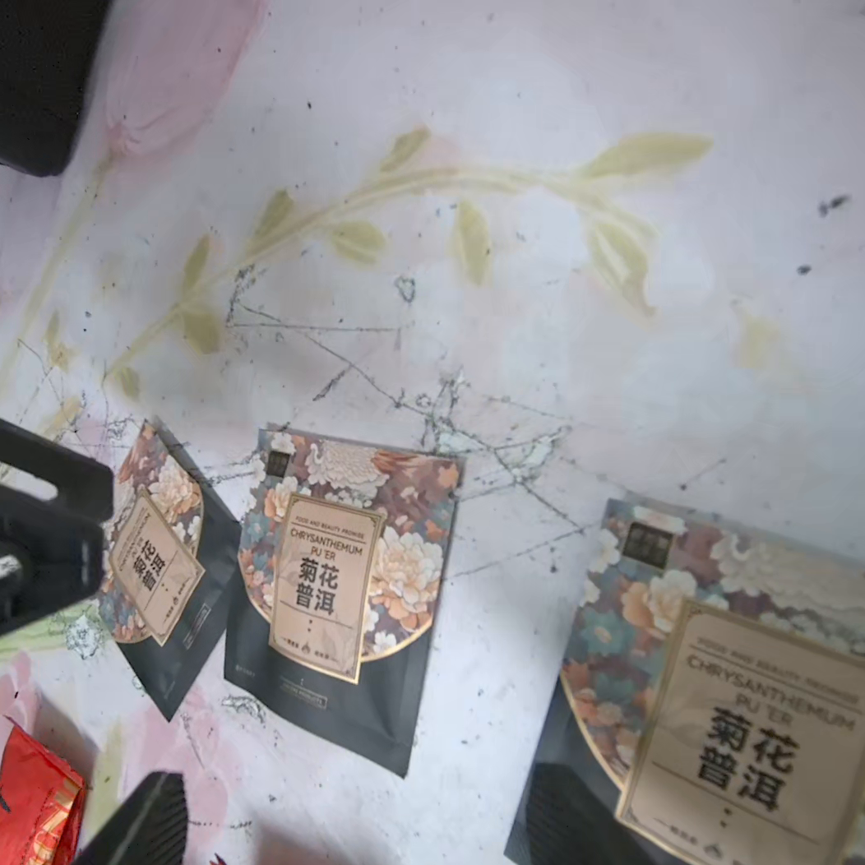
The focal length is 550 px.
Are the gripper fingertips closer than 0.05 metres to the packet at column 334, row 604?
No

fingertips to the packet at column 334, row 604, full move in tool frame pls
Left 0.007 metres; down 0.026 metres; forward 0.082 metres

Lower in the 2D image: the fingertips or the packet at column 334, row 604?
The fingertips

